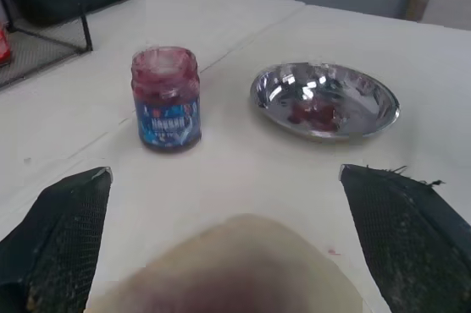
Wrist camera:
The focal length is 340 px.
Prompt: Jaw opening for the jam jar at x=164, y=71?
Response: 2.0 in

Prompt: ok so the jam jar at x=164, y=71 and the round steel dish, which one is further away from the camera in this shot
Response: the round steel dish

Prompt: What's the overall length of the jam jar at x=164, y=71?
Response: 3.5 in

